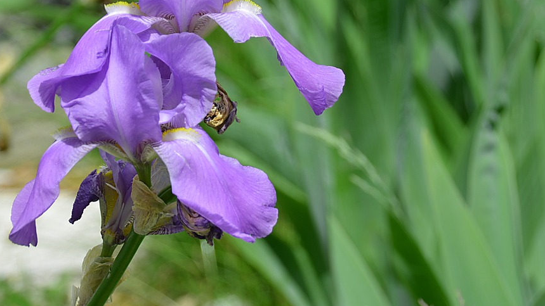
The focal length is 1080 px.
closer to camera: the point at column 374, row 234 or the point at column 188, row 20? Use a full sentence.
Comparing the point at column 374, row 234 and the point at column 188, row 20, the smaller distance from the camera belongs to the point at column 188, row 20.
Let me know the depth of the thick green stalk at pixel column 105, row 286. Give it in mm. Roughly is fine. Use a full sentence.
The thick green stalk at pixel column 105, row 286 appears at a camera distance of 436mm.
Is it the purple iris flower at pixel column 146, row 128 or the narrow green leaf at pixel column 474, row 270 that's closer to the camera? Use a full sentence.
In the comparison between the purple iris flower at pixel column 146, row 128 and the narrow green leaf at pixel column 474, row 270, the closer to the camera is the purple iris flower.
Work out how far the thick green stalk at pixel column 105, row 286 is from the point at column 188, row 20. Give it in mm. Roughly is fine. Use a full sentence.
The distance separating the thick green stalk at pixel column 105, row 286 and the point at column 188, row 20 is roughly 122mm.
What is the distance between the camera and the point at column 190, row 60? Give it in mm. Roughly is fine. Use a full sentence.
The distance from the camera to the point at column 190, row 60 is 433mm.
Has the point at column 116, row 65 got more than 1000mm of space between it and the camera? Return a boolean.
False
